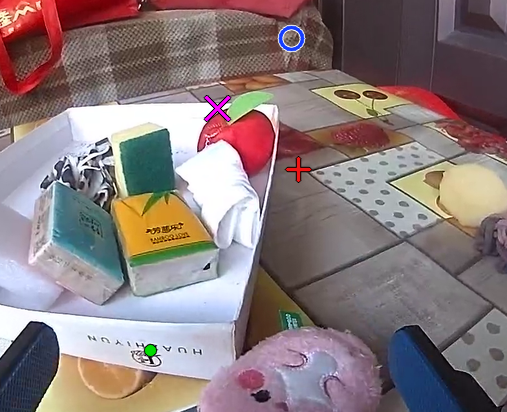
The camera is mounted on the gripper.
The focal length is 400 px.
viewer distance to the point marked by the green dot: 164 mm
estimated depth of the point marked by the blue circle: 722 mm
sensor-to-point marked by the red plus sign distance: 374 mm
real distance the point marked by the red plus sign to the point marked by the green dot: 248 mm
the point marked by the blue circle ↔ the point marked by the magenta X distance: 395 mm
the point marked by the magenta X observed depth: 414 mm
